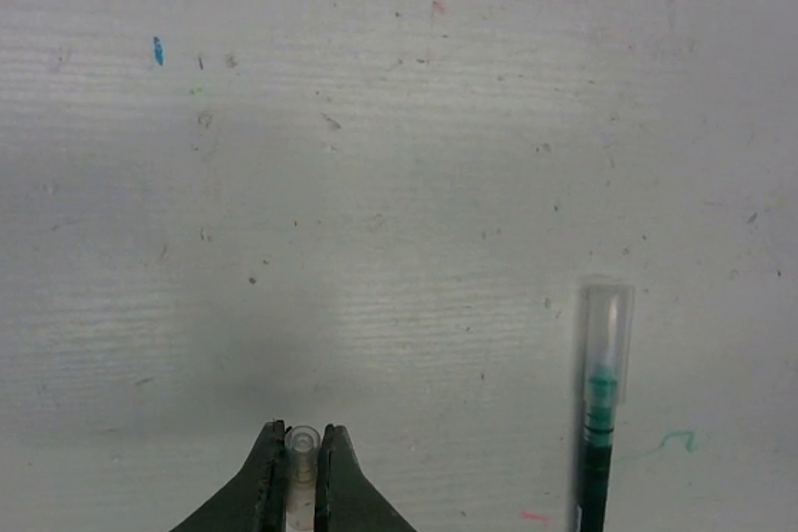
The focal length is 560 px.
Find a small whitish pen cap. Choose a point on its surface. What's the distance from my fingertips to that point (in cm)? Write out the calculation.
Where the fingertips would meet: at (318, 437), depth: about 14.8 cm
Small whitish pen cap: at (608, 298), depth: about 18.0 cm
Ahead = object depth - fingertip depth = 18.0 - 14.8 = 3.2 cm
Right of the fingertips: about 9.2 cm
Down from the fingertips: about -4.0 cm
Total distance = sqrt(ahead^2 + right^2 + down^2) = sqrt(3.2^2 + 9.2^2 + (-4.0)^2) = 10.5 cm
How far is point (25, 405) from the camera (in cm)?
16.6
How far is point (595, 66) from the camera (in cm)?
15.8
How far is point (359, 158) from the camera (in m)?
0.16
